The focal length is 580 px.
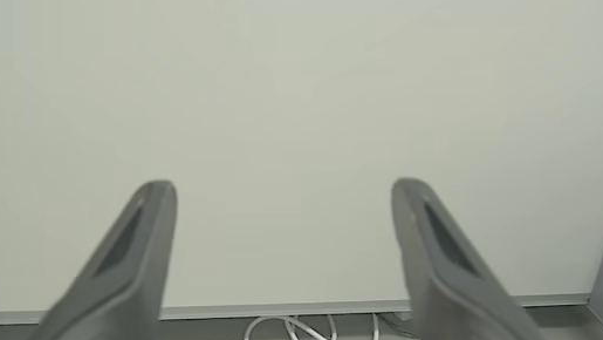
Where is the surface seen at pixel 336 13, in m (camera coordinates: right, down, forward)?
(0.040, -0.175, 0.636)

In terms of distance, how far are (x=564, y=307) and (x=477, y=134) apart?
417 millimetres

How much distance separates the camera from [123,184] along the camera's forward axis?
69.2 cm

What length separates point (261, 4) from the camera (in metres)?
0.62

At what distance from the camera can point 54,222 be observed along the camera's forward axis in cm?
70.4

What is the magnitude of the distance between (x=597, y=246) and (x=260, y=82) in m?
0.54

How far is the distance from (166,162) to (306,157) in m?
0.17

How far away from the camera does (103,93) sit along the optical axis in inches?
25.30

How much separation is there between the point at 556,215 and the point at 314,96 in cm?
38.6

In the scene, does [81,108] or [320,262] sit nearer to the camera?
[81,108]

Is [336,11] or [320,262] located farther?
[320,262]

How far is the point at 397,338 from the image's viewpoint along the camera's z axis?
0.86 m

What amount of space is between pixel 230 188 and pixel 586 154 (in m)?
0.47

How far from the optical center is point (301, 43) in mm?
646

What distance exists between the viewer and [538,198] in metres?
0.77

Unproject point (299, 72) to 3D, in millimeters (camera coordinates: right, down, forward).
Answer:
(-2, -113, 659)

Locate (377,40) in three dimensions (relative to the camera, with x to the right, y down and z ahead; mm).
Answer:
(88, -149, 654)

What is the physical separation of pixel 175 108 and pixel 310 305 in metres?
0.34

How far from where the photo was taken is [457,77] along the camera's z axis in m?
0.69

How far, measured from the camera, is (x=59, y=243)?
2.355 feet

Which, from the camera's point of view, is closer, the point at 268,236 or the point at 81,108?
the point at 81,108
